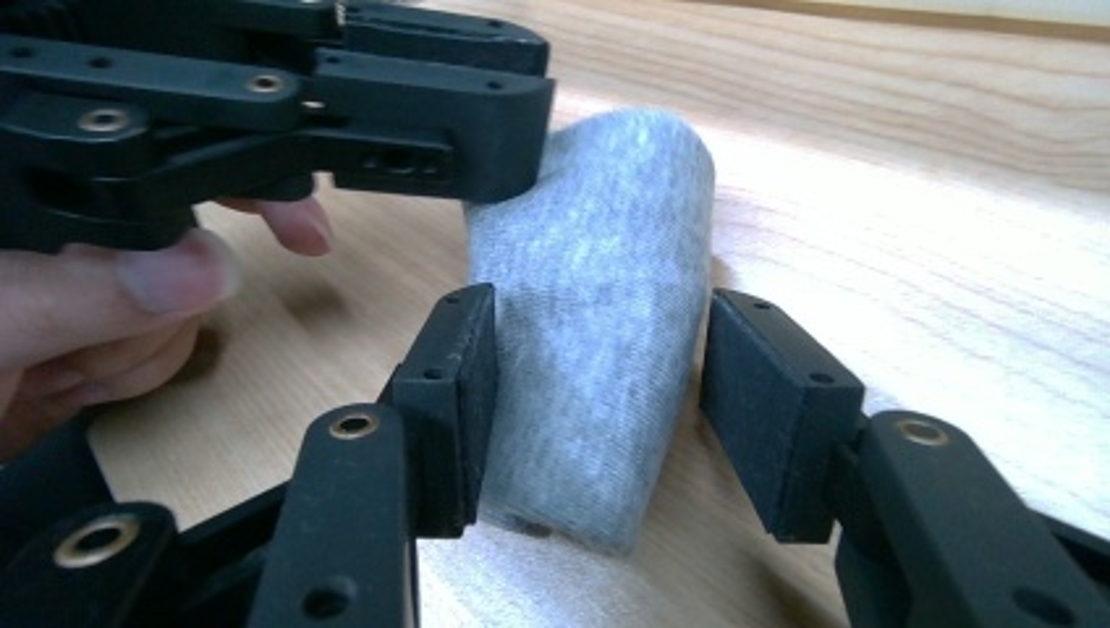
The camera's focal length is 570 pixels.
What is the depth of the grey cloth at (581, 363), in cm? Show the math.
Actual span ≈ 6.9 cm
Endpoints: (572, 538), (594, 117)
Apparent span = √((594 - 572)² + (538 - 117)²) = 422 px
Depth = focal length × actual span / apparent span = 570 × 6.9 / 422 = 9.3 cm
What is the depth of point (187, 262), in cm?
10.5
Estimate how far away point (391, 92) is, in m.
0.093
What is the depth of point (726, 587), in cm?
9.5
